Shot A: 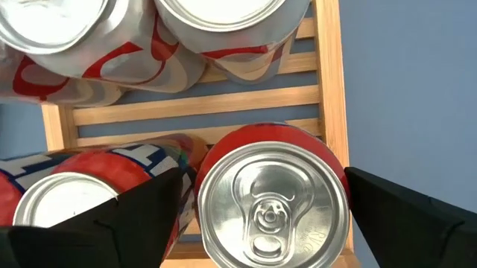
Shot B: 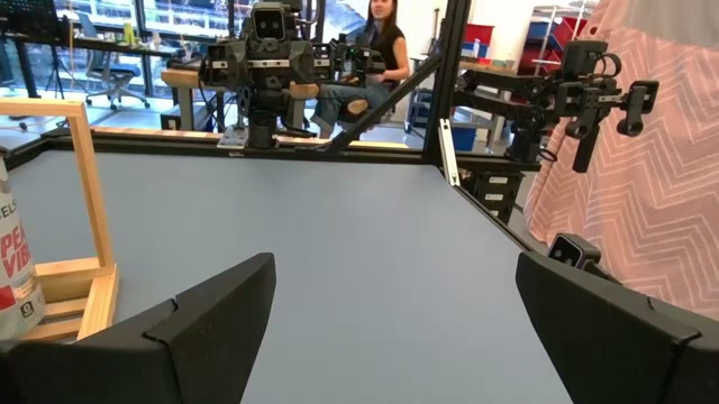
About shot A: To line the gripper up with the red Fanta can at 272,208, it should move 0.2 cm right and 0.2 cm down.
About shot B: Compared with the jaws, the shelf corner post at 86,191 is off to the left.
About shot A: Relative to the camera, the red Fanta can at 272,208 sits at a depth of 9.1 cm.
